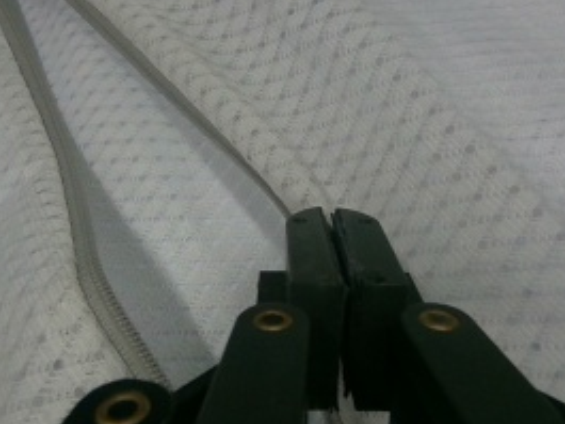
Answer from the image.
- How far does the surface at 167,124 lie from the point of view of this shot? Roughly is fine.
- 16 cm or so.
- Give the 3D distance separating the surface at 416,96 and the surface at 423,5. Roughly is fine.
- Looks like 6 cm.
- Depth to the surface at 425,69, please. Roughly is fine.
- The depth is 15 cm.
- how far away is the surface at 519,133 from the camera in this shot
Roughly is fine.
- The depth is 15 cm.
- The surface at 167,124 from the surface at 195,158, distance? Roughly is fine.
- ~2 cm
- closer to camera: the surface at 423,5 or the surface at 416,96?
- Looks like the surface at 416,96.
- Measure how far the surface at 519,133 and the surface at 24,139 are from each other. Roughly is fine.
- It's about 16 cm.
- Please tell me the depth of the surface at 195,158 as seen from the camera. Roughly is fine.
- I'd say 15 cm.
